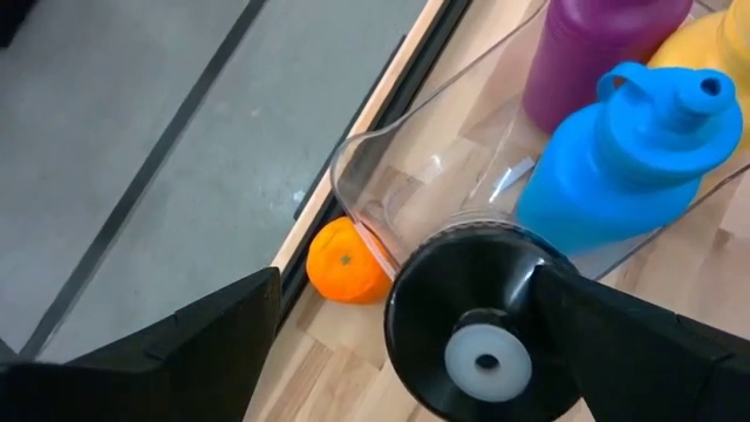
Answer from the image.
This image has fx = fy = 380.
| wrist frame vert delta from the gripper axis to the blue bottle | 2.2 cm up |
| offset from gripper axis to the black cap | 0.9 cm right / 0.7 cm down |
| the orange left-right relation to gripper | left |
| the blue bottle left/right of gripper | right |
